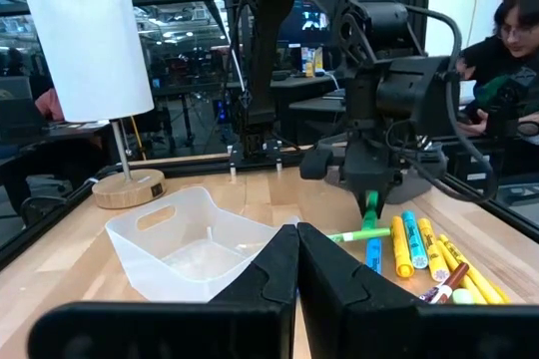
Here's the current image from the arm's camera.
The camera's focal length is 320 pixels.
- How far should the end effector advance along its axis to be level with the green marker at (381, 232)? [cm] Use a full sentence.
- The remaining forward travel before the fingers are even with the green marker at (381, 232) is 26.9 cm.
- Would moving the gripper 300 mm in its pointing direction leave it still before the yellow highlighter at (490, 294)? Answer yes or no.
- no
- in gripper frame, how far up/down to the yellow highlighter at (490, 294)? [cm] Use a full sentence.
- The gripper's vertical error to the yellow highlighter at (490, 294), expressed in its own frame, is 15.7 cm down.
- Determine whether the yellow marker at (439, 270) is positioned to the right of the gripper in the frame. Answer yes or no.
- yes
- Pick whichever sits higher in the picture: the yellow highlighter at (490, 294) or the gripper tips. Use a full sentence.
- In the picture, the gripper tips appear higher than the yellow highlighter at (490, 294).
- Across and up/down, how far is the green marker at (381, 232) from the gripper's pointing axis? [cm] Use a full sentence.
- Aligning the claw with the green marker at (381, 232) in the gripper's own frame takes 13.4 cm right and 14.5 cm down.
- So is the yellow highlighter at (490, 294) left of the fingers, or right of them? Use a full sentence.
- The yellow highlighter at (490, 294) is positioned to the gripper's right.
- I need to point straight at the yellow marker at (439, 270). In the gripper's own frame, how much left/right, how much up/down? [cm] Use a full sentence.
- The in-plane displacement from the gripper axis to the yellow marker at (439, 270) amounts to 18.2 cm right and 16.0 cm down.
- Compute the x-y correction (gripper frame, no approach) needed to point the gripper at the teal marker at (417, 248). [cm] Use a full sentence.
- The sideways and vertical offset from the gripper's axis to the teal marker at (417, 248) is 17.1 cm right and 15.3 cm down.
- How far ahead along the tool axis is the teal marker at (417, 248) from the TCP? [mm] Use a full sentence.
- Counting only the direction the gripper points, the teal marker at (417, 248) is ahead of the jaw tips by 244 mm.
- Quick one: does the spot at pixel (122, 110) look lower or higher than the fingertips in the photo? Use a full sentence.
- In the photo, the spot at pixel (122, 110) appears higher than the fingertips.
